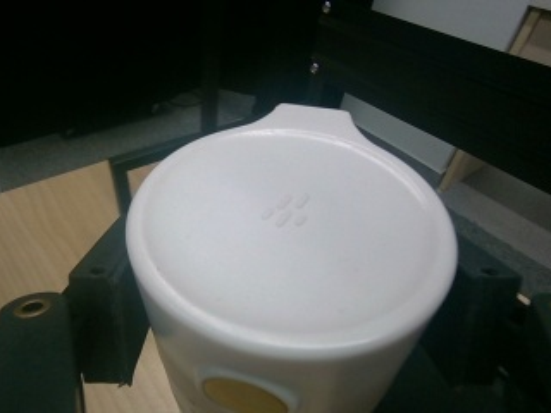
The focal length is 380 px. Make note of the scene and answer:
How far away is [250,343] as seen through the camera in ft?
0.184

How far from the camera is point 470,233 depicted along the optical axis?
1476 mm

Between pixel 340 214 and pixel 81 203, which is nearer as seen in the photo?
pixel 340 214

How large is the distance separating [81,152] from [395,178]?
151.1 cm

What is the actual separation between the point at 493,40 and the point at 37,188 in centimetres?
150.0

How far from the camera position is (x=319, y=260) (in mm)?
69

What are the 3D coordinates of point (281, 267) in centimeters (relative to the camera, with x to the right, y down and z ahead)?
(0.1, 1.1, 6.7)

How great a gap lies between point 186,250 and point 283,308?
2.0cm

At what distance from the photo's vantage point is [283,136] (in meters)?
0.088

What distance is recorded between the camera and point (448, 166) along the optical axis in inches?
63.89

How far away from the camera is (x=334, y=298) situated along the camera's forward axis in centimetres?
6.3

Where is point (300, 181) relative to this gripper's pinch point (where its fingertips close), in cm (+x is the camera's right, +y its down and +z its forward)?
(0.7, -1.2, -3.2)

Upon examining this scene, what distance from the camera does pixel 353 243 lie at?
7.2cm

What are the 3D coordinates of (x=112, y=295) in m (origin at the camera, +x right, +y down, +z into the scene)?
(-0.030, 0.017, 0.068)

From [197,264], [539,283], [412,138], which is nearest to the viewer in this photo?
[197,264]

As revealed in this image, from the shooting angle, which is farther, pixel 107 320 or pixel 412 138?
pixel 412 138

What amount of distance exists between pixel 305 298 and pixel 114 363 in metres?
0.042

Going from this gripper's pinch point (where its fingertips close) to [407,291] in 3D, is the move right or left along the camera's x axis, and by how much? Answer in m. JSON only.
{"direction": "right", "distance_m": 0.024}

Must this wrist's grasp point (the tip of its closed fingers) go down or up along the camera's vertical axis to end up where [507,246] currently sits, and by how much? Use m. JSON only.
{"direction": "down", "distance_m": 0.141}

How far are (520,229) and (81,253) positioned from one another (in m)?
1.620

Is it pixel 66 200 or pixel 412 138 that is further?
pixel 412 138

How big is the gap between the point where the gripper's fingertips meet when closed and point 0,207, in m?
0.463

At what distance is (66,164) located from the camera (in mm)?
1304

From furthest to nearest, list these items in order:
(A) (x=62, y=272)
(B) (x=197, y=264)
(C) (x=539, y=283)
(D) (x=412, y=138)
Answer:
(D) (x=412, y=138)
(C) (x=539, y=283)
(A) (x=62, y=272)
(B) (x=197, y=264)

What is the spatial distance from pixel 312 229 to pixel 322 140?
2.5 cm

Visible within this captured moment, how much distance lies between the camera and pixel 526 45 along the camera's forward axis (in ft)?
4.276

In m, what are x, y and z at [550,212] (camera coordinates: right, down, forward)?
(1.120, 0.025, 1.637)
